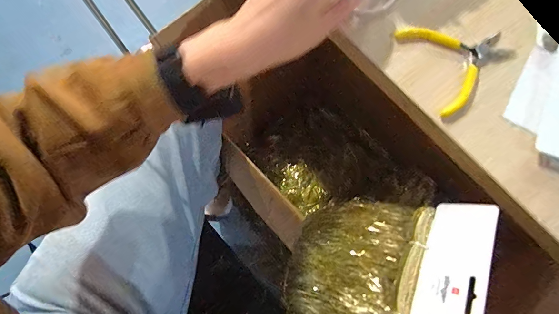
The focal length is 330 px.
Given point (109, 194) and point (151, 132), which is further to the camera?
point (109, 194)

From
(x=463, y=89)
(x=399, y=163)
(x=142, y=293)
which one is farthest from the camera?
(x=399, y=163)

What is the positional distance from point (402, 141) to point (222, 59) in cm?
63.5

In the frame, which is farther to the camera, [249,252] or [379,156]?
[249,252]

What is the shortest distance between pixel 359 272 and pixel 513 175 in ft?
0.57

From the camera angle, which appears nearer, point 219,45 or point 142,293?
point 219,45

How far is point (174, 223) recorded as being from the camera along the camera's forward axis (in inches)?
18.20

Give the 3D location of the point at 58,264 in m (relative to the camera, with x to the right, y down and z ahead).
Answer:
(-0.284, 0.139, 0.424)

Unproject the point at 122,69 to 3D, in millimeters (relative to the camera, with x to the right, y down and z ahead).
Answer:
(-136, -76, 286)

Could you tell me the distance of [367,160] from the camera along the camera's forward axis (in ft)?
2.73

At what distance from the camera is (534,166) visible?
30.7 centimetres

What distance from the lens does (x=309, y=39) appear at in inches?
11.97

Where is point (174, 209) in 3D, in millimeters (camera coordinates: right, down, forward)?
(-147, 73, 463)

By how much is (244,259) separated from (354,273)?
0.68 m

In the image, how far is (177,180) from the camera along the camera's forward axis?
473mm

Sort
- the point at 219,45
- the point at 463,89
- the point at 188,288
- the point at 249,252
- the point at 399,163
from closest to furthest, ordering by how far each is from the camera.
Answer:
1. the point at 219,45
2. the point at 463,89
3. the point at 188,288
4. the point at 399,163
5. the point at 249,252

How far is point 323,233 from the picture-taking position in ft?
1.33

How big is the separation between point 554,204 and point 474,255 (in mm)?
93

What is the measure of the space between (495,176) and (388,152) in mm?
516

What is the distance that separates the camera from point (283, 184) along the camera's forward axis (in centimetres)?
80.1

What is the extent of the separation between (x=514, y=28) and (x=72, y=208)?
485 millimetres

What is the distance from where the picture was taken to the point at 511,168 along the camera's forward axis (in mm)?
308

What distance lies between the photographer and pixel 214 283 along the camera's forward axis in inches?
37.80
